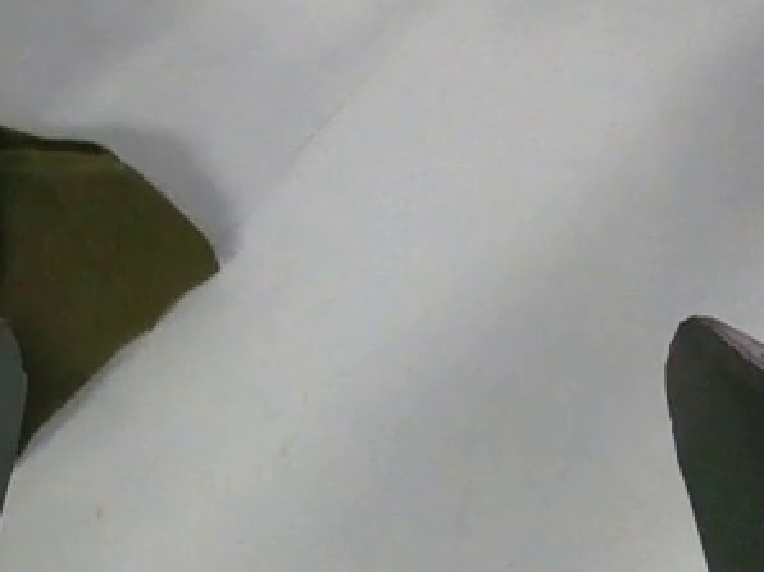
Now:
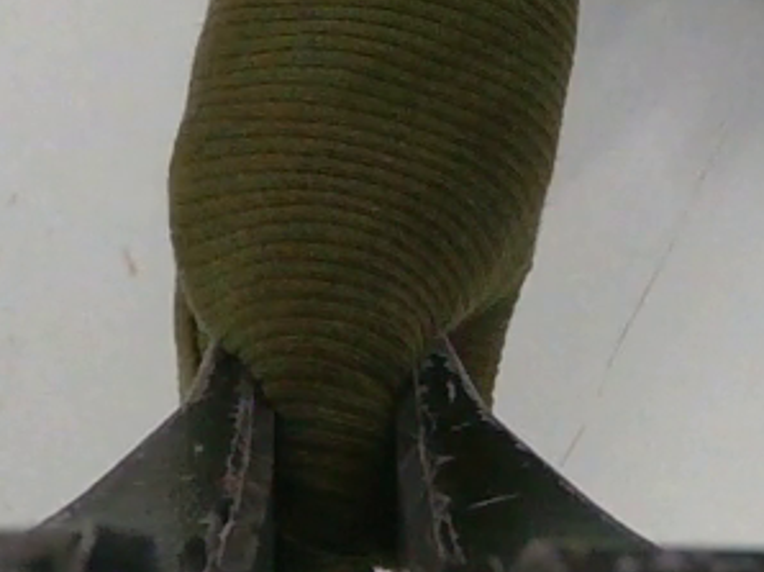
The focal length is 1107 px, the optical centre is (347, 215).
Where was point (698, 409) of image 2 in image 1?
[343, 196]
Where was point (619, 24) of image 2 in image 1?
out of view
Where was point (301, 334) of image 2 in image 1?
moved
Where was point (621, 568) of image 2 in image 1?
on the gripper
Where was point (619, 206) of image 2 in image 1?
[321, 54]
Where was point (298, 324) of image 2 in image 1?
moved
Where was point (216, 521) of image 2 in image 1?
on the gripper
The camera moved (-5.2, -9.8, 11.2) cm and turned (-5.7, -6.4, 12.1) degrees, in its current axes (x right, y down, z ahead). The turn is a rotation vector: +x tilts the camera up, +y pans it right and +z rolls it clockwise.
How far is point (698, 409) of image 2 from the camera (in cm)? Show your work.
In image 1: (343, 196)
Lens distortion: small
With the camera's turn undone = (343, 196) rotated by (5.7, 6.4, -12.1) degrees = (451, 74)
Parallax in y = 74 - 409 = -335 px
Pixels from centre = 74 - 215 = -141 px
Depth = (focal length · move down - pixels from centre · move ahead) / parallax = (1107 · (-9.8) - (-141) · 11.2) / (-335) = (-10848.6 - (-1579.2)) / (-335) = -9269.4 / (-335) = 27.7 cm
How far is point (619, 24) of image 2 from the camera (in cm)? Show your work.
In image 1: out of view, so can't triangulate
Depth by eye ≈ 29.1 cm
